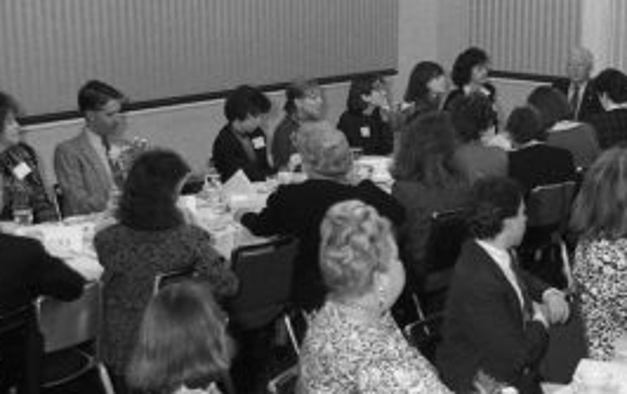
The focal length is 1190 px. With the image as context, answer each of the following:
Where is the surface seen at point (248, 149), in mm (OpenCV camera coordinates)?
(-398, -290, 7549)

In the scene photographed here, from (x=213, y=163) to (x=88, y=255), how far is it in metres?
2.05

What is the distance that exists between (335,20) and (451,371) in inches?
274

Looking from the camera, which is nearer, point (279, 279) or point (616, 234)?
point (616, 234)

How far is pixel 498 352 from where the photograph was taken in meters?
4.19

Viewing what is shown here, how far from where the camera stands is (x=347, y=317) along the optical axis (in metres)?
3.49

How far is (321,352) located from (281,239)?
200 centimetres

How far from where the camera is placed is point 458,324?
14.1 feet

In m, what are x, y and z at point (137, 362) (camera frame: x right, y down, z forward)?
(-0.47, 0.44, 3.23)

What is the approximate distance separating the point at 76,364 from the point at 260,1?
217 inches

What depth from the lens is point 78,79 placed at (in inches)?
349

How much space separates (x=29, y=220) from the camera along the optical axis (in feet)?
20.3

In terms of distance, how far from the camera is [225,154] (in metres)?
7.53

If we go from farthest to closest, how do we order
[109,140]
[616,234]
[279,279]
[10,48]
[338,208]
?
[10,48] → [109,140] → [279,279] → [616,234] → [338,208]

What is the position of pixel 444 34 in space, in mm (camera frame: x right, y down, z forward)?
(1283, -1584, 11663)

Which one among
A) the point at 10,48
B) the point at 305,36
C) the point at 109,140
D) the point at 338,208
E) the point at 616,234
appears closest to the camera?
the point at 338,208

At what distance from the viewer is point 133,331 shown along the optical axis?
514 cm

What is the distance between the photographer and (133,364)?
3.27m

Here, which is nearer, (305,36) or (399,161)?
(399,161)

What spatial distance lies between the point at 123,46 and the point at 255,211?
3.18 m

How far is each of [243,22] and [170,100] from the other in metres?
1.03

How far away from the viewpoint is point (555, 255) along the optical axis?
25.2ft
